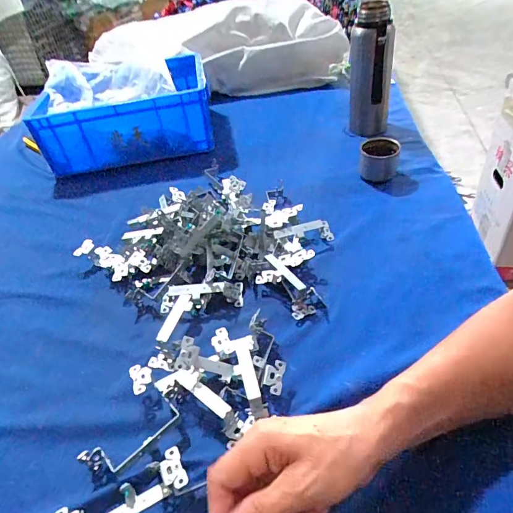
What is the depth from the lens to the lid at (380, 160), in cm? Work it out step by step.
Edge pixels: (379, 136), (379, 184)
Real size across the view ≈ 7.9 cm
Apparent size = 184 − 136 = 48 px
Focal length ≈ 380 px
Depth = focal length × real size / apparent size = 380 × 7.9 / 48 = 62.5 cm
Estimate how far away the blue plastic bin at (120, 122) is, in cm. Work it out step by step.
Edge pixels: (25, 126), (208, 92)
Real size across the view ≈ 37.8 cm
Apparent size = √((208 − 25)² + (126 − 92)²) = 186 px
Depth = focal length × real size / apparent size = 380 × 37.8 / 186 = 77.2 cm
